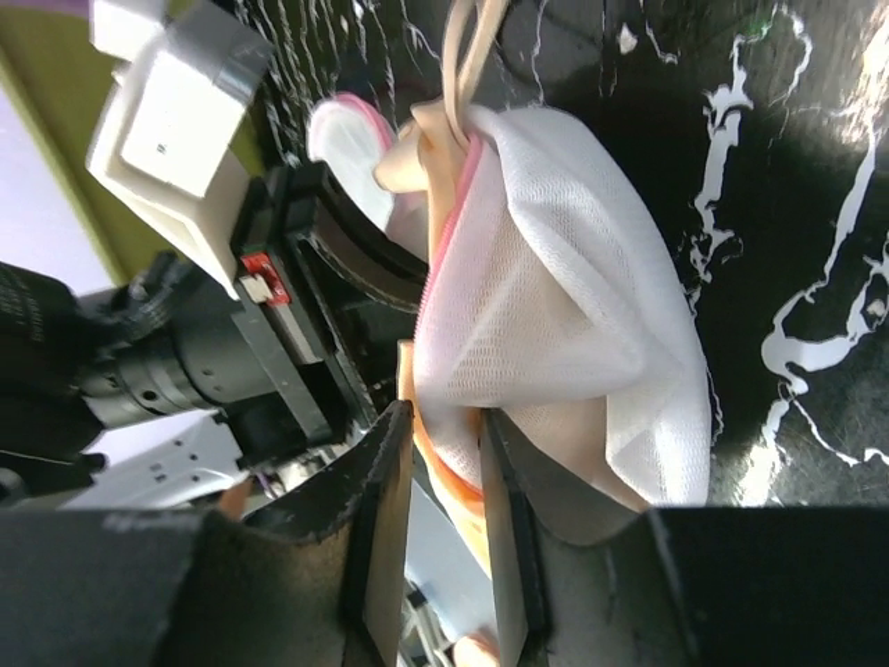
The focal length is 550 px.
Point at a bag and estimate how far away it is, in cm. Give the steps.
Position in the image: (553, 320)
Edges: (424, 298), (655, 227)
Size in the image = sqrt((655 - 424)**2 + (298 - 227)**2) = 242 px
Actual size ~ 6.4 cm
Distance from the camera = focal length * actual size / size in the image = 550 * 6.4 / 242 = 14.5 cm
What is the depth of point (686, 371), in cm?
14.4
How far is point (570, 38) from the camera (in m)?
0.170
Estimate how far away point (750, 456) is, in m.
0.182
